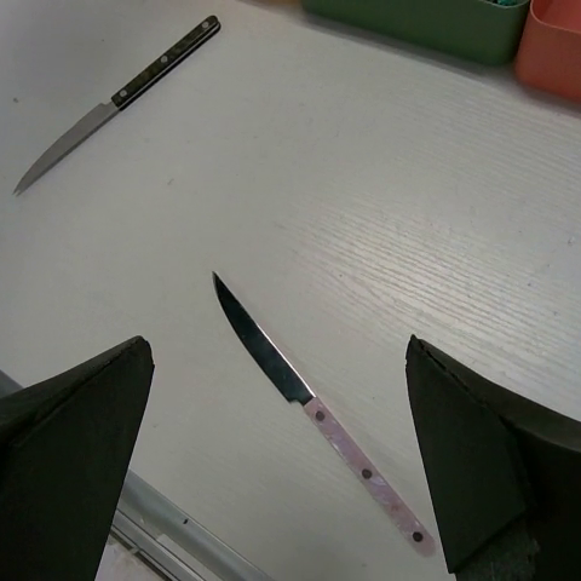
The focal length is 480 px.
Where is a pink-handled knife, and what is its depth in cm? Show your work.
Position in the image: (258, 344)
Opposite edges: (216, 295), (431, 554)
Size in the image = √((431 - 216)² + (554 - 295)²) = 337 px
True size ≈ 22.2 cm
Depth = focal length · true size / size in the image = 480 · 22.2 / 337 = 31.6 cm
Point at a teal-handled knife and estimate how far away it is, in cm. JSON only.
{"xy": [95, 120], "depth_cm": 41.6}
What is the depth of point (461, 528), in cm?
10.1
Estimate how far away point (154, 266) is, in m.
0.373
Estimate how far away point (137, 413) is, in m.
0.137
